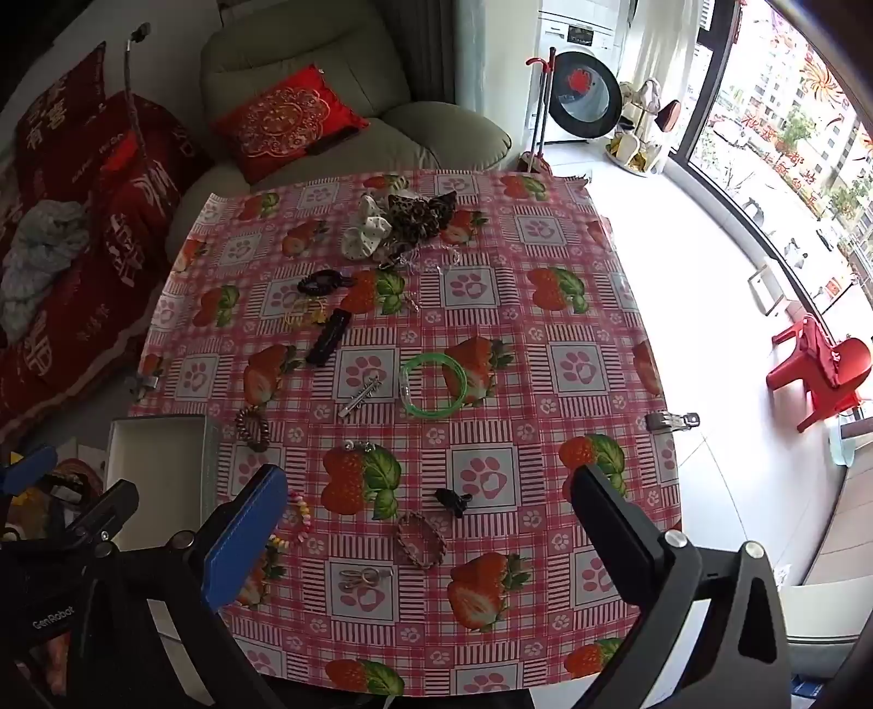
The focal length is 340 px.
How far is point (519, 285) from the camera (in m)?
0.432
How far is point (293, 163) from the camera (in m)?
0.778
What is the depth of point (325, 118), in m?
0.790
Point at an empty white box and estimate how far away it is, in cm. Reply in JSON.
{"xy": [153, 453], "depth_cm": 33.9}
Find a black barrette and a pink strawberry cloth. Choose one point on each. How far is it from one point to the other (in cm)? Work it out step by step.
Black barrette: pixel (328, 338), depth ≈ 39.8 cm
Pink strawberry cloth: pixel (579, 306), depth ≈ 41.8 cm
Gap across the image ≈ 33.1 cm
Depth gap = 41.8 - 39.8 = 2.0 cm
Total distance = √(gap across the image² + depth gap²) = √(33.1² + 2.0²) = 33.2 cm
